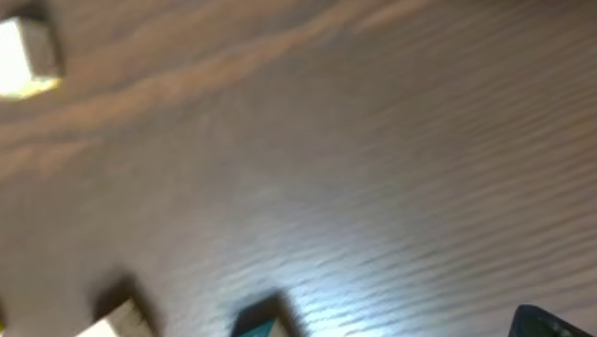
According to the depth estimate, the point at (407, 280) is 10 in from the camera.
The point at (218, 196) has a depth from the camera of 10 in.
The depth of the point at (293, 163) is 10 in.
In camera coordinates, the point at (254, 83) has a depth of 10 in.
